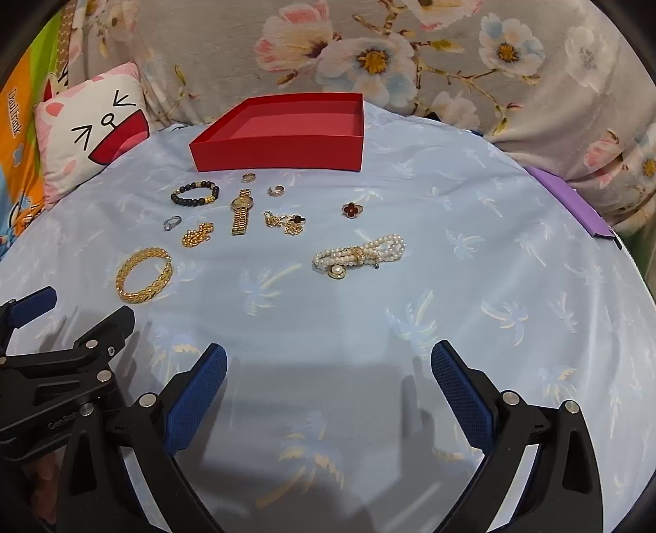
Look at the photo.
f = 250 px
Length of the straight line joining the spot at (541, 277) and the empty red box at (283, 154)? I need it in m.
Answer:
0.330 m
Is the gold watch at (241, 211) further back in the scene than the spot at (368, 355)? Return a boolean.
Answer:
true
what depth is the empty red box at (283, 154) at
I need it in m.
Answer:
0.293 m
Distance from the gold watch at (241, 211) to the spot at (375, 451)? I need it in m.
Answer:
0.226 m
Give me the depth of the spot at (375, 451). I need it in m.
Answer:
0.101 m
